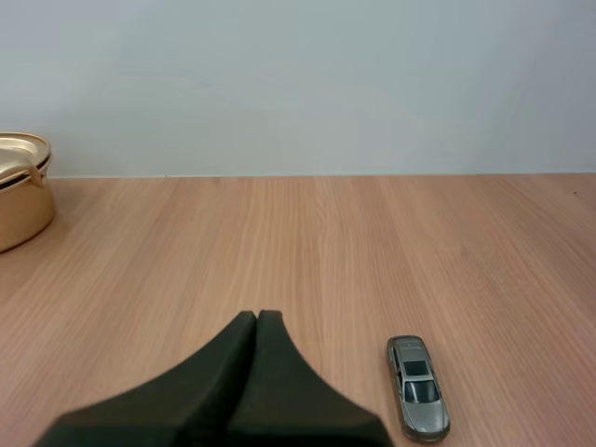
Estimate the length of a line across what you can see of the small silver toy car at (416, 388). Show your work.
Physical span ≈ 2.6 cm
Endpoints: (395, 393), (438, 384)
Span in pixels = √((438 − 395)² + (393 − 384)²) = 44 px
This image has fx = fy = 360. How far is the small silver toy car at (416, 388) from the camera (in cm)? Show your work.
Distance = focal length × physical span / span in pixels = 360 × 2.6 / 44 = 21.3 cm
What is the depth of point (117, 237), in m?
0.372
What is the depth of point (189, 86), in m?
0.418
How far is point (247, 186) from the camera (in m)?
0.458
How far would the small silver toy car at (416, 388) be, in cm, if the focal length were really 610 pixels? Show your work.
Distance = focal length × physical span / span in pixels = 610 × 2.6 / 44 = 36.0 cm
